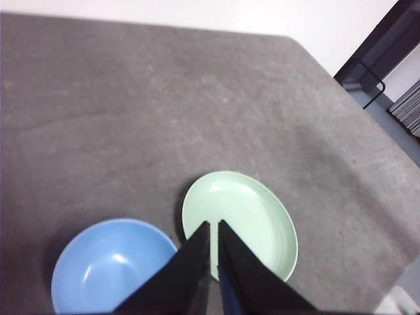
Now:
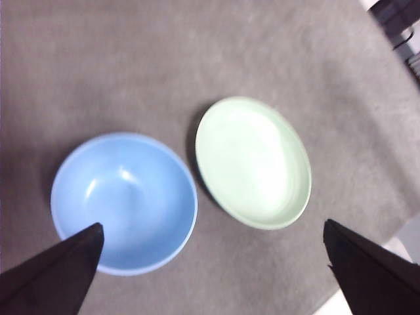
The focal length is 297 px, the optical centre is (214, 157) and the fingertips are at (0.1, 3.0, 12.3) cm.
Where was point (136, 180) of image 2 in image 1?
[127, 260]
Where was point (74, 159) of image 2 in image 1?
[71, 249]
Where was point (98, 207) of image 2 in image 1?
[94, 290]
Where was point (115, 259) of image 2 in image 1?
out of view
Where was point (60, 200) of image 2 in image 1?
[59, 288]
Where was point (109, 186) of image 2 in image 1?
[103, 269]
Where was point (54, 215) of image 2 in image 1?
[54, 304]
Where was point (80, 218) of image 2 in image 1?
[78, 303]
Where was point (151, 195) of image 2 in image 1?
[142, 272]
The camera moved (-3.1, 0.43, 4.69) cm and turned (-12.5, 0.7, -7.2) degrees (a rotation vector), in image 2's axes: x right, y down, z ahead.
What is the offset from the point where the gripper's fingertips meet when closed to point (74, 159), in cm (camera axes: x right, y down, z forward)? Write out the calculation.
Match in image 1: (71, 249)
Lens distortion: small
Without the rotation = (71, 249) rotated by (12.5, -0.7, 7.2) degrees = (66, 164)
Parallax in x = 66 - 74 = -8 px, too small to triangulate
Depth by eye ≈ 28.0 cm
Right of the camera = (x - centre x) × depth / focal length = (74 - 214) × 28.0 / 297 = -13.2 cm
Down from the camera = (y - centre y) × depth / focal length = (159 - 157) × 28.0 / 297 = 0.2 cm
Offset = (right, down, depth) - fingertips = (-13.2, 0.2, 28.0) - (0.1, 3.0, 12.3) = (-13.3, -2.8, 15.7) cm
Would closing now pinch that exact spot? no
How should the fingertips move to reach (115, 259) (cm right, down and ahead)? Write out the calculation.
Match in image 1: out of view, so can't triangulate
Depth by eye ≈ 28.5 cm
Right of the camera = (x - centre x) × depth / focal length = (115 - 214) × 28.5 / 297 = -9.5 cm
Down from the camera = (y - centre y) × depth / focal length = (259 - 157) × 28.5 / 297 = 9.8 cm
Offset = (right, down, depth) - fingertips = (-9.5, 9.8, 28.5) - (0.1, 3.0, 12.3) = (-9.6, 6.8, 16.2) cm
Would closing now pinch that exact spot? no
